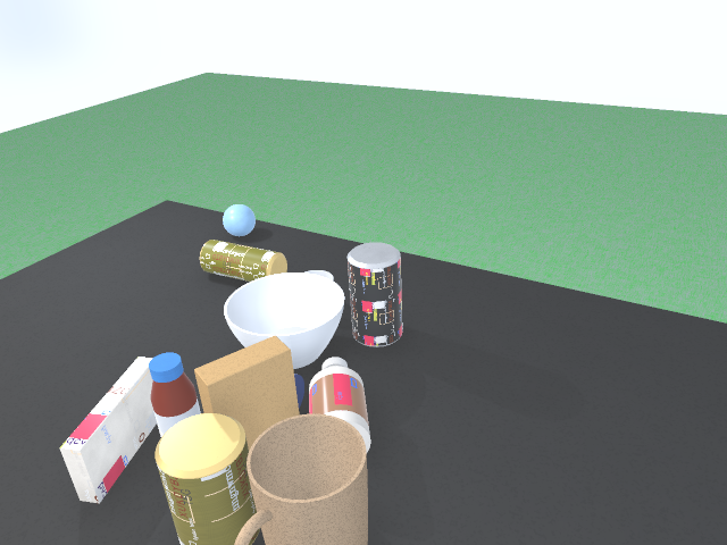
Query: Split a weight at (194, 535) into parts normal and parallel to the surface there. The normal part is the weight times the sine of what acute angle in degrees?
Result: 0
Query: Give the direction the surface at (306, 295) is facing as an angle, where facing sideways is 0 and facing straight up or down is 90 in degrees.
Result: 23
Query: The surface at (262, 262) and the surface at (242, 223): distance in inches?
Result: 7
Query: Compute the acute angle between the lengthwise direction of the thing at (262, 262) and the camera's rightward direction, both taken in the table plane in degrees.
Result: 27
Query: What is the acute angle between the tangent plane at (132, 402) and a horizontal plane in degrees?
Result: 90
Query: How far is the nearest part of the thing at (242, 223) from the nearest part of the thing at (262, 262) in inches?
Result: 3
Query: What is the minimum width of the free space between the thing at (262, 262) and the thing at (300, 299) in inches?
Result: 3
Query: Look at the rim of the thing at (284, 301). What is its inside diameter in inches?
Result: 6
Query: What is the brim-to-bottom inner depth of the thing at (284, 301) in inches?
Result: 3
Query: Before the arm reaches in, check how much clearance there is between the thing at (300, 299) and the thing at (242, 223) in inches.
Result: 11
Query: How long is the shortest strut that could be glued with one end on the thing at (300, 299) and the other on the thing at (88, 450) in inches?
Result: 4
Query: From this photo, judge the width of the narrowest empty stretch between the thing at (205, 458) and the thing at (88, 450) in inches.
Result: 4
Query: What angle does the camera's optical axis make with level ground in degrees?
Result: 29
